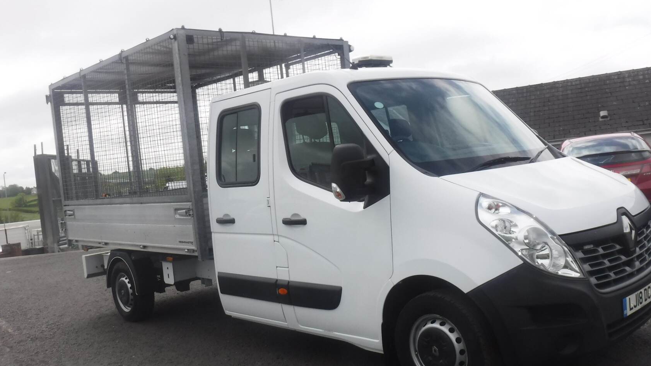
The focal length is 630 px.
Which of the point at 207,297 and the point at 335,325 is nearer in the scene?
the point at 335,325

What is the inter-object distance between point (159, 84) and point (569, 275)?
4.58 meters

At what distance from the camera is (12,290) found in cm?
1169

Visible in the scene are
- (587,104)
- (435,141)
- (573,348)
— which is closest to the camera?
(573,348)

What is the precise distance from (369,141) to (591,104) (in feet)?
82.2

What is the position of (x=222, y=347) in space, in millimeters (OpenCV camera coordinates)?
(-986, 1574, 6006)

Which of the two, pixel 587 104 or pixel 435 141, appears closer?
pixel 435 141

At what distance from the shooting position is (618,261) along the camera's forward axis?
141 inches

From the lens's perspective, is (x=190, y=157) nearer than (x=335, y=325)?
No

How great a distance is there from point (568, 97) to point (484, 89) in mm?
24370

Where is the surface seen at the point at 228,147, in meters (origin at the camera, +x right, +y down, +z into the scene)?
(-0.84, -0.31, 5.43)

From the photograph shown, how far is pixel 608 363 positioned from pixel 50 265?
48.5 ft

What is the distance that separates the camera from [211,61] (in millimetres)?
6612

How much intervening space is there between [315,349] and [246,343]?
32.7 inches

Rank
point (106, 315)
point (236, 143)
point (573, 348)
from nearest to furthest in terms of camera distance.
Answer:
point (573, 348)
point (236, 143)
point (106, 315)

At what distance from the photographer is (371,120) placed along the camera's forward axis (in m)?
4.24

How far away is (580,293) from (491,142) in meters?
1.35

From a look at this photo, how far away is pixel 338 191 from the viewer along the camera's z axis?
4.04 m

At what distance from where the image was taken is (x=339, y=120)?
445 centimetres

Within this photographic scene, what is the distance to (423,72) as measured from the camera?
4.87 meters

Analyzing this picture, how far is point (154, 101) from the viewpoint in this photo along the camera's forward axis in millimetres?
6520

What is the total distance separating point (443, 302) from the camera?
3719 millimetres

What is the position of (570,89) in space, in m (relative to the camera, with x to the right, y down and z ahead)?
(10.91, -4.16, 27.82)
